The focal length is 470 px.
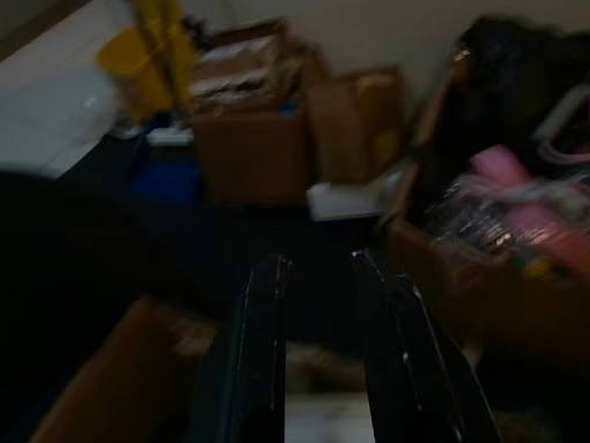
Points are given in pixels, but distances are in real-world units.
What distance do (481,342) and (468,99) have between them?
0.428 meters

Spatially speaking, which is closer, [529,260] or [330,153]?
[529,260]

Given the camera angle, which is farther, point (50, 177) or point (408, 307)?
point (50, 177)

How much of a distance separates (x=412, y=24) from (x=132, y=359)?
0.811 meters

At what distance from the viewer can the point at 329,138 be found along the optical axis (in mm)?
953

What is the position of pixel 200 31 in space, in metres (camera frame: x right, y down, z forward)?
(-0.214, -0.433, 1.052)

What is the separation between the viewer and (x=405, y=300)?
0.079 meters

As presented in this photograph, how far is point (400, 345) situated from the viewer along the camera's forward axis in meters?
0.074

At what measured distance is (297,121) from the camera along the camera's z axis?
3.103ft

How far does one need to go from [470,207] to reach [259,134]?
50.9 centimetres

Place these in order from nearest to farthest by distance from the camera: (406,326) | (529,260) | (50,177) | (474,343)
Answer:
(406,326) < (50,177) < (529,260) < (474,343)

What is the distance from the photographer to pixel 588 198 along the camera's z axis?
0.632 metres

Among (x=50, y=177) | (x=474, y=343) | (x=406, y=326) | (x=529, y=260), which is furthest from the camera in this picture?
(x=474, y=343)

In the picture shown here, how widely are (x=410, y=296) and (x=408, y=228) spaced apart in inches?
23.37

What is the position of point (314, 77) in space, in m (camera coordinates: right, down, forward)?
(0.043, -0.312, 1.007)

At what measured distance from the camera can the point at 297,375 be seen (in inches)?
13.23

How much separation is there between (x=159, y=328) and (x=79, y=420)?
91mm

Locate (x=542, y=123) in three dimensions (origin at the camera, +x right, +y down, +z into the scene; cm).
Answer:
(36.9, -14.6, 69.6)

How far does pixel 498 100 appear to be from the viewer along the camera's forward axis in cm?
73.3

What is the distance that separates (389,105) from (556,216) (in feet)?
1.493

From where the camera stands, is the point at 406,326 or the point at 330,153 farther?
the point at 330,153

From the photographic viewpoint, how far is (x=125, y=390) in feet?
1.299

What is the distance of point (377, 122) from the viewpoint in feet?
3.082
